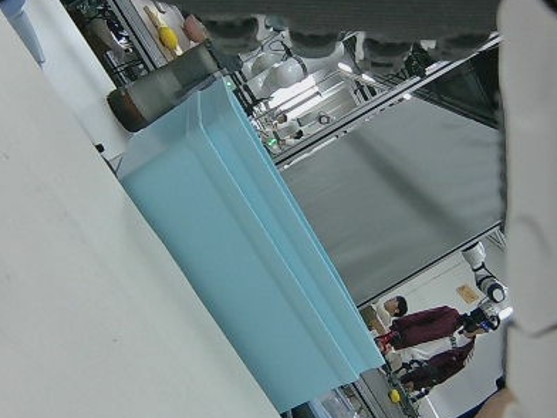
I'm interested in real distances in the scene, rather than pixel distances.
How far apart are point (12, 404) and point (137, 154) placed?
1.313 ft

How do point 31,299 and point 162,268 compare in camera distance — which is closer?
point 31,299

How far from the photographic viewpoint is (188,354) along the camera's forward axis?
1.672ft

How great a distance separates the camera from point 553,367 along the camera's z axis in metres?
0.108

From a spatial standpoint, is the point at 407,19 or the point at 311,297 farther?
the point at 311,297

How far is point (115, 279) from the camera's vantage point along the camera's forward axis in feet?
1.500

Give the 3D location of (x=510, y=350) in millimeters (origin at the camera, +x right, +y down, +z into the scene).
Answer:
(41, 25, 114)

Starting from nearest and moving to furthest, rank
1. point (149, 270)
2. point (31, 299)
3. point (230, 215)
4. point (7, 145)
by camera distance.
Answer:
point (31, 299)
point (7, 145)
point (149, 270)
point (230, 215)

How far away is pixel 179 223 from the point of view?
0.615 meters

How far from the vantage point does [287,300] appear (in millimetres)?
648

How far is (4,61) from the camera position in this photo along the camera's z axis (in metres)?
0.489

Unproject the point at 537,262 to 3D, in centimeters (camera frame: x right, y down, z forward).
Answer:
(3.9, 0.8, 9.7)

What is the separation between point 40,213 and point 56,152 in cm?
9.6

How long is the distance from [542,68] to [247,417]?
1.726ft

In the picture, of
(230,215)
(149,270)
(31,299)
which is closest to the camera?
(31,299)

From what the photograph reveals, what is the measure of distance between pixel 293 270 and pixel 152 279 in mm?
167

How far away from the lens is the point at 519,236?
0.097m

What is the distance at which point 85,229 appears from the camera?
457 millimetres

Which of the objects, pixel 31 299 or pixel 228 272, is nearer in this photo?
pixel 31 299

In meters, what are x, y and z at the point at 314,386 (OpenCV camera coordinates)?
(0.038, 0.182, 0.680)

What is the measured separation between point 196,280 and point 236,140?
5.49 inches

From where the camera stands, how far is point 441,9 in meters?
0.084

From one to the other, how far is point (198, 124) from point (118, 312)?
0.236 metres
